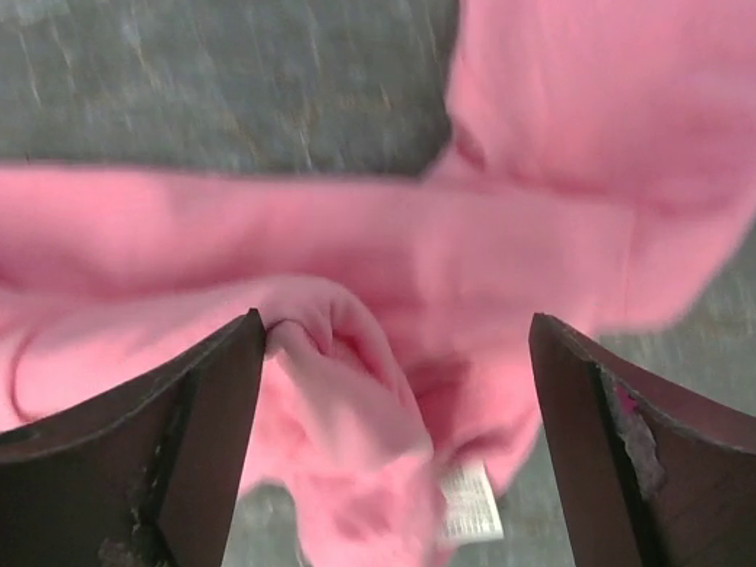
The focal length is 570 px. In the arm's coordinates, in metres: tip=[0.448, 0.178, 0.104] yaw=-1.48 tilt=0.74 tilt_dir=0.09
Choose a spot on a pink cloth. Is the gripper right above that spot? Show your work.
Pink cloth: pixel (656, 51)
Where the gripper would land: (397, 285)
Error right in the image ≈ 0.099 m
Error up in the image ≈ 0.087 m
Image right, in the arm's axes = (cos(yaw), sin(yaw)) = (cos(-1.48), sin(-1.48)) = (0.091, -0.996)
Image up, in the arm's axes = (-sin(yaw), cos(yaw)) = (0.996, 0.091)
Move = error right · image right + error up · image up = 0.099 · (0.091, -0.996) + 0.087 · (0.996, 0.091) = (0.096, -0.091) m
Goal = tip + move = (0.448, 0.178) + (0.096, -0.091) = (0.544, 0.087) m
Distance to move = √(0.096² + (-0.091)²) = 0.132 m
Lined up (within 0.02 m)? 0.132 ≥ 0.02, so no
